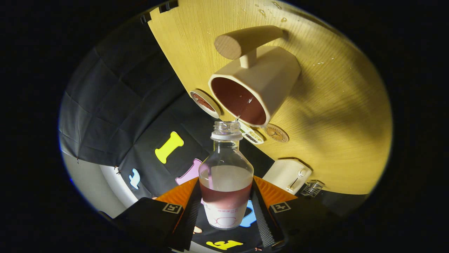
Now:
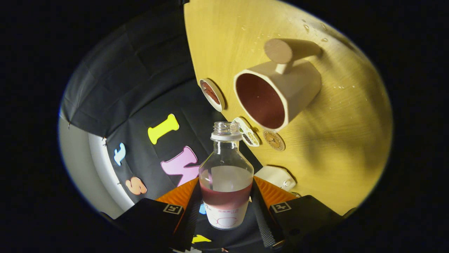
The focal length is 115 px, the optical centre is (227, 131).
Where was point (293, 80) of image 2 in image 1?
[262, 71]
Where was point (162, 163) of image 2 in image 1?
[176, 179]
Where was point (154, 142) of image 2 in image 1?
[164, 162]
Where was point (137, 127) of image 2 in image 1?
[144, 150]
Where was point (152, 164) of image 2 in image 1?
[167, 182]
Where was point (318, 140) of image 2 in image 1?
[318, 123]
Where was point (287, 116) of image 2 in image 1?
[266, 109]
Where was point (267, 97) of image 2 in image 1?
[247, 94]
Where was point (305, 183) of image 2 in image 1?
[320, 169]
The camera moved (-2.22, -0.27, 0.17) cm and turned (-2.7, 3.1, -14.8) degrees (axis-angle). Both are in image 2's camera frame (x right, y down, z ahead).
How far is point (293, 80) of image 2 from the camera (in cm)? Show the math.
Same point in image 1: (262, 71)
Lens distortion: too large to triangulate
Depth by eye ≈ 9.5 cm
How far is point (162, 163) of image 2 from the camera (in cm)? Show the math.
Same point in image 1: (176, 179)
Lens distortion: too large to triangulate
Depth by eye ≈ 73.7 cm
